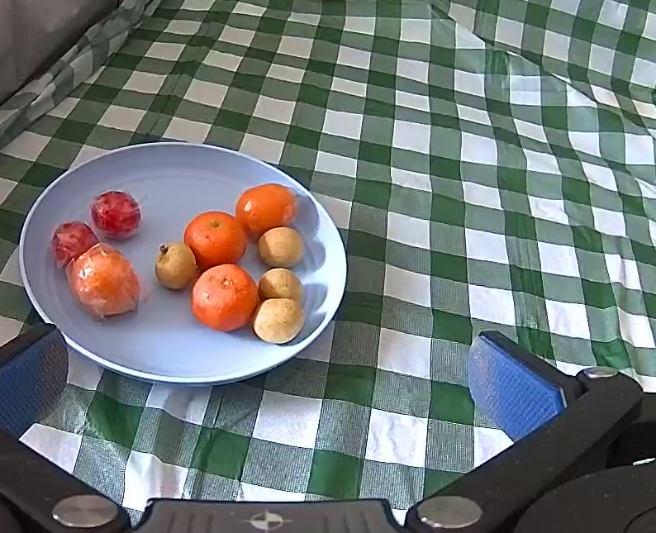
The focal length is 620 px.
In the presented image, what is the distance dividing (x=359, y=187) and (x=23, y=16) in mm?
295

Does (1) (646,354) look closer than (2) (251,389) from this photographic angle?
No

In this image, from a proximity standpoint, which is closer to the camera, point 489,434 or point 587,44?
point 489,434

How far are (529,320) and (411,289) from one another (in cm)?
8.5

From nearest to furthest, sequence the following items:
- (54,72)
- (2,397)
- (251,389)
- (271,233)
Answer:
(2,397) < (251,389) < (271,233) < (54,72)

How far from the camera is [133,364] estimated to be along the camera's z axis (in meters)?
0.313

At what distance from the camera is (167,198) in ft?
1.328

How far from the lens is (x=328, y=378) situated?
345 millimetres

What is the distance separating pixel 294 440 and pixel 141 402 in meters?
0.081

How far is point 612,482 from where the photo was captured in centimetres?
6.4

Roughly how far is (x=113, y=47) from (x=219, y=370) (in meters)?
0.351

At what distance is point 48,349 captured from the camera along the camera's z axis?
0.114m

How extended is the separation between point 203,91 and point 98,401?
12.18 inches

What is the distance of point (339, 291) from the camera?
14.19 inches

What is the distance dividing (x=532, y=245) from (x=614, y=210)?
0.108 m

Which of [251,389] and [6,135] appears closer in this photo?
[251,389]

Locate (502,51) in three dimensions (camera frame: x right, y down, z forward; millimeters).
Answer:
(185, -217, 596)

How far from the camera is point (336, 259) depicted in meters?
0.379

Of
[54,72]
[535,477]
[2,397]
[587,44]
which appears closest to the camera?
[535,477]

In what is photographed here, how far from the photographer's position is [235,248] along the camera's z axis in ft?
1.203

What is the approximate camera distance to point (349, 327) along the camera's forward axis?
1.222 feet

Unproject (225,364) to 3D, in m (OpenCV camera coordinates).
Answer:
(-0.055, 0.054, 0.329)

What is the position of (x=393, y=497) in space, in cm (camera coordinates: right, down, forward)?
(3.5, 11.9, 30.2)
